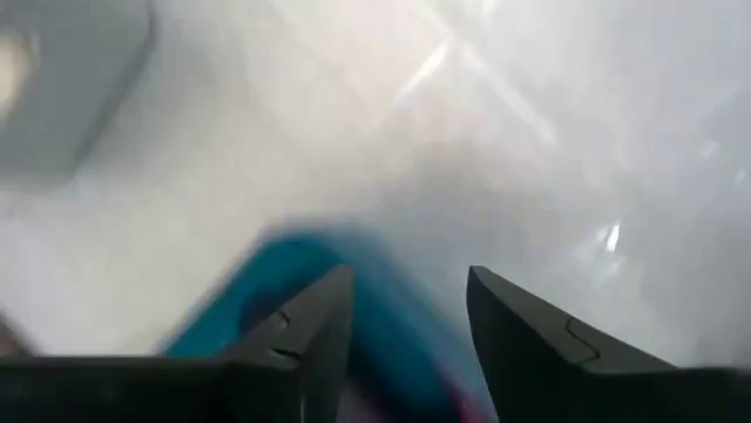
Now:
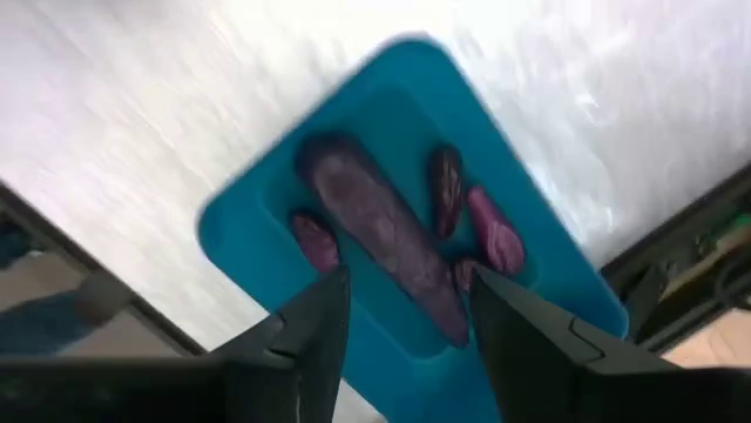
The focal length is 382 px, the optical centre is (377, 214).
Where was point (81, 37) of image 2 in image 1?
[97, 213]
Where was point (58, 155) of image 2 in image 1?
[80, 310]
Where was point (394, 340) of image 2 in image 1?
out of view
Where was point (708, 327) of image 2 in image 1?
out of view
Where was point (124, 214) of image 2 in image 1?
hidden
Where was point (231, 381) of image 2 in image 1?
on the gripper
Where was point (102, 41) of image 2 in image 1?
[111, 215]
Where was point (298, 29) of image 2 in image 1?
[264, 190]
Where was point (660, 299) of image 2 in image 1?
out of view
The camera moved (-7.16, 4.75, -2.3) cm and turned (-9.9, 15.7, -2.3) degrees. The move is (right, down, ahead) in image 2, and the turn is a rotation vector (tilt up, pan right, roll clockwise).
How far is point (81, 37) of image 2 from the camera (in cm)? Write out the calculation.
Same point in image 1: (97, 213)
Lens distortion: small
Corrected for the turn = (97, 213) rotated by (9.9, -15.7, 2.3) degrees = (-119, 117)
Parallax in x = -119 - 81 = -200 px
Pixels from centre = -119 - 377 = -496 px
Depth = (focal length × move right - pixels from centre × move ahead) / parallax = (382 × (-7.16) - (-496) × (-2.3)) / (-200) = (-2735.12 - 1140.8) / (-200) = -3875.92 / (-200) = 19.4 cm
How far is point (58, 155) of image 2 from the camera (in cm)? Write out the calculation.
Same point in image 1: (80, 310)
Lens distortion: small
Corrected for the turn = (80, 310) rotated by (9.9, -15.7, 2.3) degrees = (-129, 243)
Parallax in x = -129 - 58 = -187 px
Pixels from centre = -129 - 377 = -506 px
Depth = (focal length × move right - pixels from centre × move ahead) / parallax = (382 × (-7.16) - (-506) × (-2.3)) / (-187) = (-2735.12 - 1163.8) / (-187) = -3898.92 / (-187) = 20.8 cm
